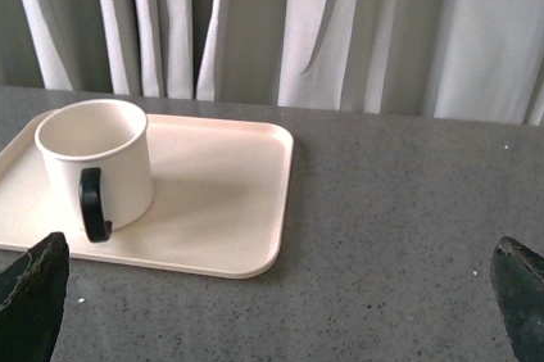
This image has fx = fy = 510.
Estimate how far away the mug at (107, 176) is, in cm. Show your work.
Physical span ≈ 12.3 cm
Endpoints: (81, 101), (124, 224)
Span in pixels = √((124 - 81)² + (224 - 101)²) = 130 px
Depth = focal length · physical span / span in pixels = 510 · 12.3 / 130 = 48.3 cm
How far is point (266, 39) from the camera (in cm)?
61.9
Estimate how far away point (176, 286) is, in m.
0.408
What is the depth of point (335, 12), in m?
0.545
